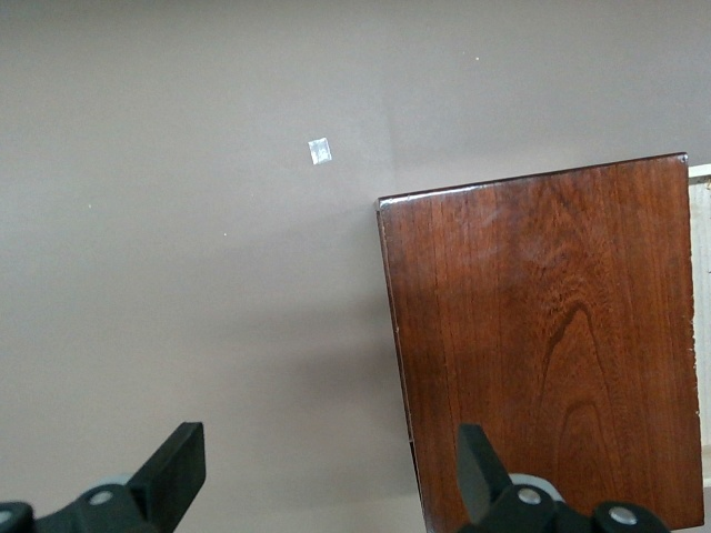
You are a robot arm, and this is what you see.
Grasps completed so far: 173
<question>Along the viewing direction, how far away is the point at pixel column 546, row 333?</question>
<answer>About 37.2 cm.</answer>
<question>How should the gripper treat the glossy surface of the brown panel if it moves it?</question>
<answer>Gently, to avoid scratching it</answer>
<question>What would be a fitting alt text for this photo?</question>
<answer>Gripper fingers near a wooden panel on a grey surface</answer>
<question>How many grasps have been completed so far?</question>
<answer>173 grasps</answer>
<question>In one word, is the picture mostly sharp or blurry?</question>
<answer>Sharp</answer>
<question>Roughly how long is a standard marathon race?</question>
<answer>About 42.2 kilometres</answer>
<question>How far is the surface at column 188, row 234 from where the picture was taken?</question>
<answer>The depth is 56.9 cm.</answer>
